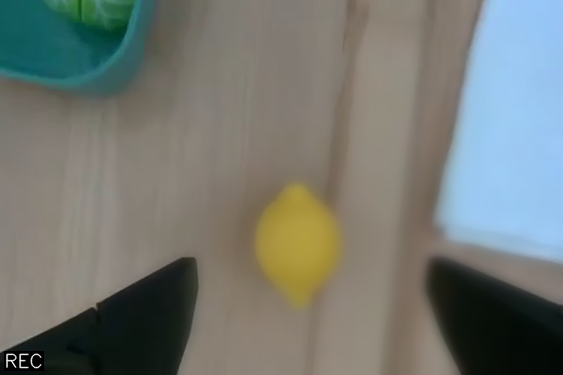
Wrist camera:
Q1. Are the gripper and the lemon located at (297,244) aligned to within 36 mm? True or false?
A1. True.

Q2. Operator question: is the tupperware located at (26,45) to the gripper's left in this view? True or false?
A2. True.

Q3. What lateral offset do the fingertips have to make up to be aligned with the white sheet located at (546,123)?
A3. 153 mm to the right.

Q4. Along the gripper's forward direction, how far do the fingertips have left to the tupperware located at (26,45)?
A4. 109 mm.

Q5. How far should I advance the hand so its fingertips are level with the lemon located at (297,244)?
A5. 69 mm.

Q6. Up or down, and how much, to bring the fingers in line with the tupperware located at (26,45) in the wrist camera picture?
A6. 67 mm up.

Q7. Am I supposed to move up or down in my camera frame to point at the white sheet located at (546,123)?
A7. Up.

